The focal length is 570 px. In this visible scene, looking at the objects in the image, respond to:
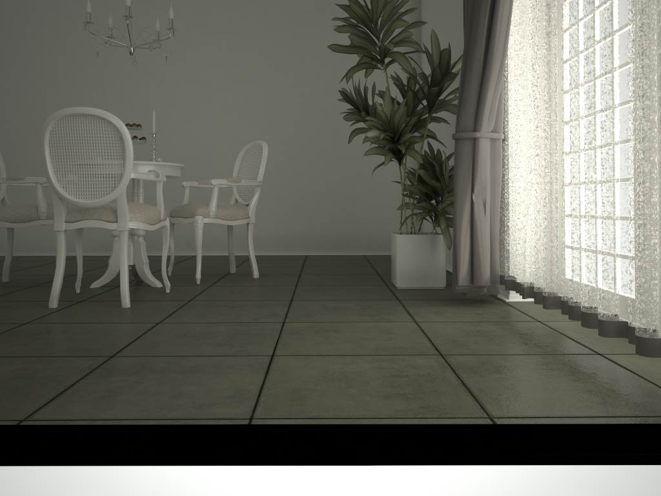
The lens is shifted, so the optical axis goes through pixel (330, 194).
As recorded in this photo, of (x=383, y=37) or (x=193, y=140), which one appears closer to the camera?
(x=383, y=37)

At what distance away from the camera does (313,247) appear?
6251 mm

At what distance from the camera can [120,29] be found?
6272 millimetres

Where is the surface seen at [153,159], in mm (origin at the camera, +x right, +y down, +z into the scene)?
(-1175, -228, 3795)

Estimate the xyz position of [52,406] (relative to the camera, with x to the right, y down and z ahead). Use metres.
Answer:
(-0.76, 0.58, 1.56)

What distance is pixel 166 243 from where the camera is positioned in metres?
3.55

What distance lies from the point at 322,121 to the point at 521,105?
11.8 feet

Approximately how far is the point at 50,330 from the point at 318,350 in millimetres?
1238

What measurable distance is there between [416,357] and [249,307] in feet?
4.14

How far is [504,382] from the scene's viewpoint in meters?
1.76

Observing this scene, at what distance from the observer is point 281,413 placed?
150cm

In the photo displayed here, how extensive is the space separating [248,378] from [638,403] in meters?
1.14

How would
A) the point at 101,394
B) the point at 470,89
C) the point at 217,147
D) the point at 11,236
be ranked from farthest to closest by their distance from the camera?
the point at 217,147
the point at 11,236
the point at 470,89
the point at 101,394

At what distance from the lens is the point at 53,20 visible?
627cm

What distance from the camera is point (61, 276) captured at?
308cm

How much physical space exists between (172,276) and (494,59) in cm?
286

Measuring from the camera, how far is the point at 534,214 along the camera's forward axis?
8.53 ft

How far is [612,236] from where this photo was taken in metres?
1.93

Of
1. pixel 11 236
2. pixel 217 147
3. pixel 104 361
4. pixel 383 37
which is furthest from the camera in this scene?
pixel 217 147

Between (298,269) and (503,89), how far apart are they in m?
2.40

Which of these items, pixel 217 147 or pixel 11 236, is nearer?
pixel 11 236

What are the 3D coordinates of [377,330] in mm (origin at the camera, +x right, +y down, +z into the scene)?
(205, 597, 2499)
